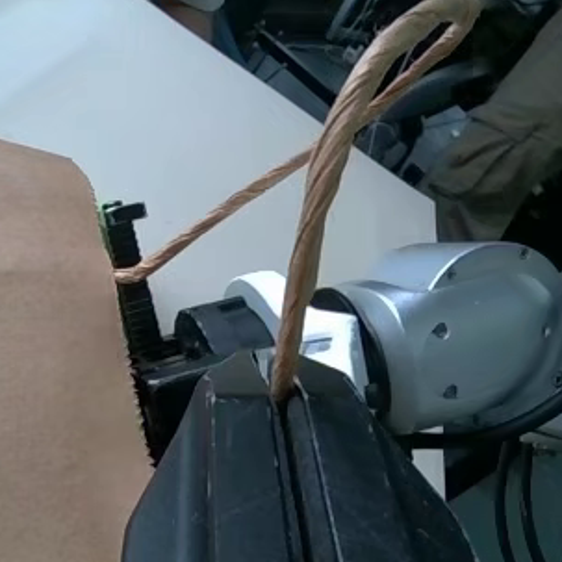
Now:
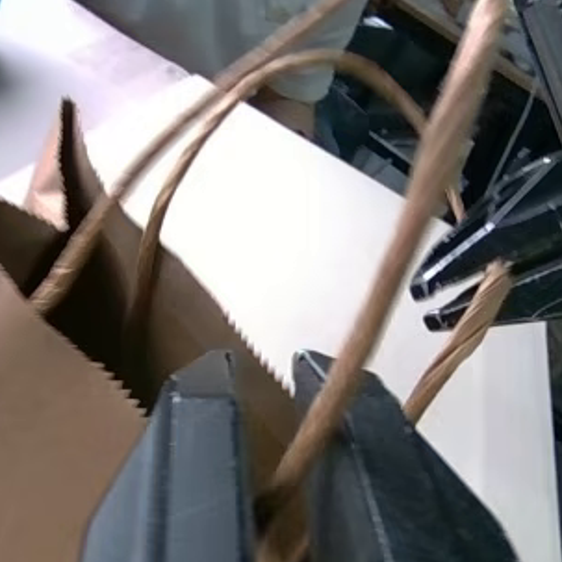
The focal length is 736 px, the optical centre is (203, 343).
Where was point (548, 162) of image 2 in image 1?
moved
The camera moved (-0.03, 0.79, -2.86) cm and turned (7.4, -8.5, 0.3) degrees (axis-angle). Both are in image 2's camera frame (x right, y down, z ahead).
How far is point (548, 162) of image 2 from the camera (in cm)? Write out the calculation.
Match in image 1: it moved, so can't triangulate
Depth ≈ 14.8 cm
